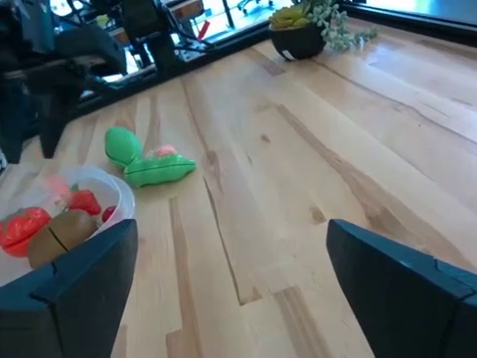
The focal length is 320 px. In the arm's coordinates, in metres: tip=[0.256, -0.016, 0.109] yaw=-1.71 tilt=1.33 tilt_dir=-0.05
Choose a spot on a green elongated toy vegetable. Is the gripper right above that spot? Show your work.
Green elongated toy vegetable: pixel (165, 167)
Where the gripper would land: below the image
Error right in the image ≈ -0.102 m
Error up in the image ≈ 0.231 m
Image right, in the arm's axes = (cos(yaw), sin(yaw)) = (cos(-1.71), sin(-1.71)) = (-0.139, -0.990)
Image up, in the arm's axes = (-sin(yaw), cos(yaw)) = (0.990, -0.139)
Move = error right · image right + error up · image up = -0.102 · (-0.139, -0.990) + 0.231 · (0.990, -0.139) = (0.243, 0.069) m
New position = tip + move = (0.256, -0.016) + (0.243, 0.069) = (0.499, 0.053) m
Distance to move = √(0.243² + 0.069²) = 0.253 m
Lined up (within 0.02 m)? 0.253 ≥ 0.02, so no
